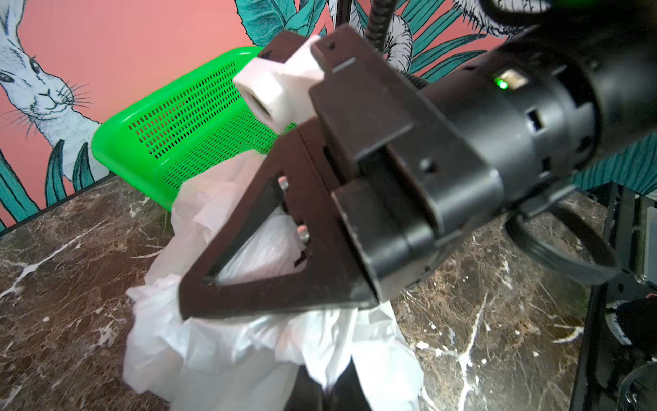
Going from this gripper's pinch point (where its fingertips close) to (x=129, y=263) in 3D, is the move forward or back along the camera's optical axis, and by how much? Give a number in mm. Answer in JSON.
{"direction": "forward", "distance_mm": 244}

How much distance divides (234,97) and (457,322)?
0.581 metres

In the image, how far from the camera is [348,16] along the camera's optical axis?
0.669 metres

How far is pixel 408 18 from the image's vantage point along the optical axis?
573mm

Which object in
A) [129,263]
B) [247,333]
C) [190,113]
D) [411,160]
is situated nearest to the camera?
[411,160]

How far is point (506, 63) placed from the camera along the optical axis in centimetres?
7.7

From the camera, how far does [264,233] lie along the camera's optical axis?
0.103 m

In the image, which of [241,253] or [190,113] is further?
[190,113]

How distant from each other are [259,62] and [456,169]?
0.378ft

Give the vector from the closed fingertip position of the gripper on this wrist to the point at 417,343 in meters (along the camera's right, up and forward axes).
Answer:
(0.125, -0.126, 0.207)

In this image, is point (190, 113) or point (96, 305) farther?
point (190, 113)

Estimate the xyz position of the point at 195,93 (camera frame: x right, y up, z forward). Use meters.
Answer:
(-0.251, 0.194, 0.453)

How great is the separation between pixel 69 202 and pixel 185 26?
352mm

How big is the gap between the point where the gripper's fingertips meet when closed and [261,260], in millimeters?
37

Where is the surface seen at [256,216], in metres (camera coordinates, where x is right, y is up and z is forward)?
(-0.028, -0.007, 0.098)

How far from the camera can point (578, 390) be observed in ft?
0.927

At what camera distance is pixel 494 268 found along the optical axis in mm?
364

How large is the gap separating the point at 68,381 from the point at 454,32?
2.779ft

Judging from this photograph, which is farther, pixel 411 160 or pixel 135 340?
pixel 135 340

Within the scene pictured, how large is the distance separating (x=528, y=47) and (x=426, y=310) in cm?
32.3

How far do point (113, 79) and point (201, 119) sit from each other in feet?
0.460

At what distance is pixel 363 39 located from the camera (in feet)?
0.270

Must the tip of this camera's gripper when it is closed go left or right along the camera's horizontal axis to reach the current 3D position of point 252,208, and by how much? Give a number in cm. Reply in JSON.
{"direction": "left", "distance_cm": 2.9}

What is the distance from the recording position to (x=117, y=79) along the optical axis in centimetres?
38.9

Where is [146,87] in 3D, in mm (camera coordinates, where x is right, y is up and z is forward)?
(-326, 194, 427)

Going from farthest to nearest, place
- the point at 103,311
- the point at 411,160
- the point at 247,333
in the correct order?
the point at 103,311, the point at 247,333, the point at 411,160

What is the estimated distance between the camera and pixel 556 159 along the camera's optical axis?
2.96 inches
